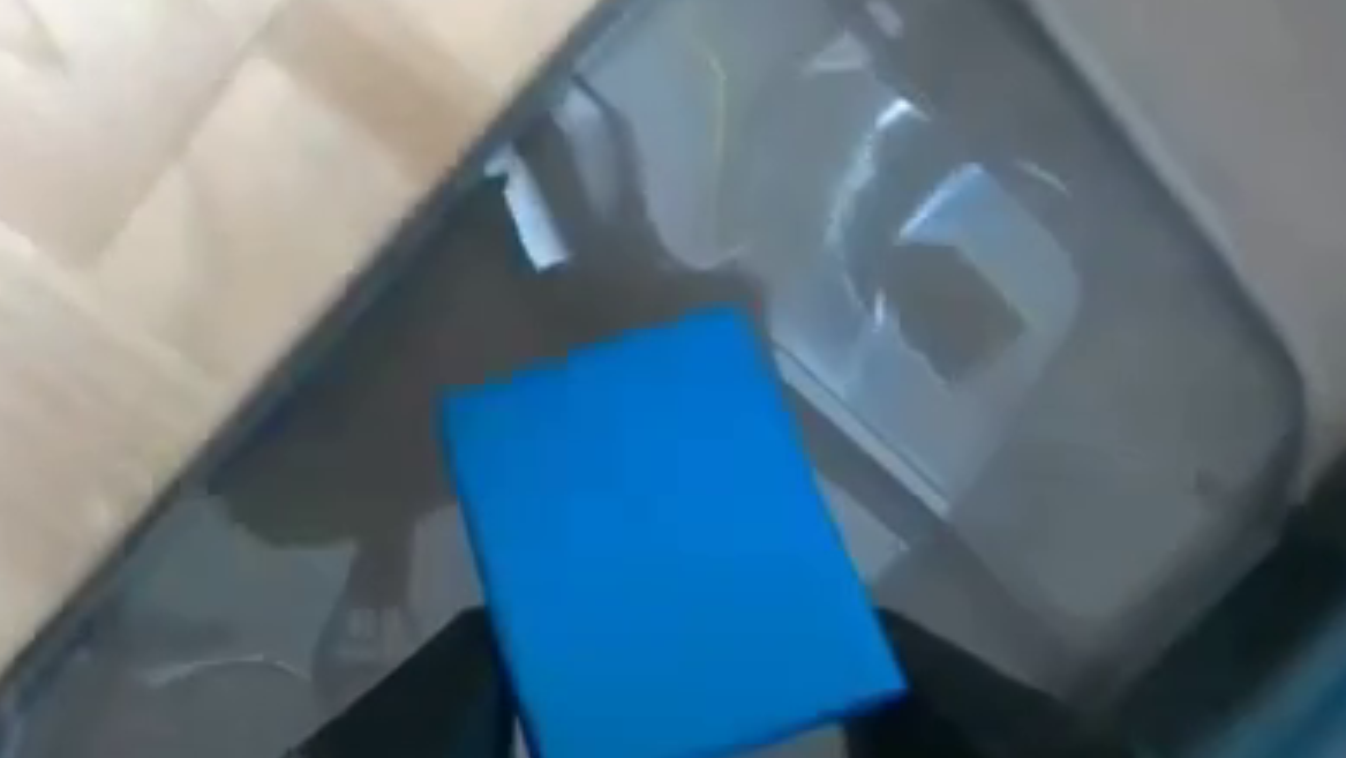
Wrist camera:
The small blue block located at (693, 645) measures 0.028 m across.
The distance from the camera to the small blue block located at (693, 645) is 0.087 m.
